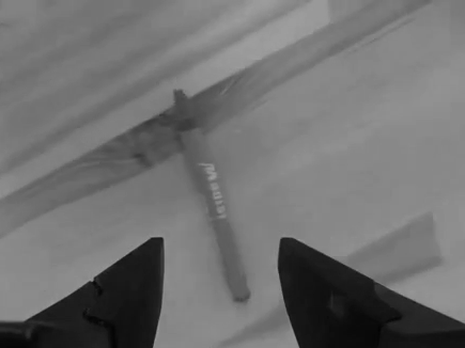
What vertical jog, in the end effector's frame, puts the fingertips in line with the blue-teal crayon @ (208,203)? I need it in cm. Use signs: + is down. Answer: -0.6
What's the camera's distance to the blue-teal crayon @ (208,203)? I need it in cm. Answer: 13.5
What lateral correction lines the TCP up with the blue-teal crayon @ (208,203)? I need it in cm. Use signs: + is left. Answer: 0.5
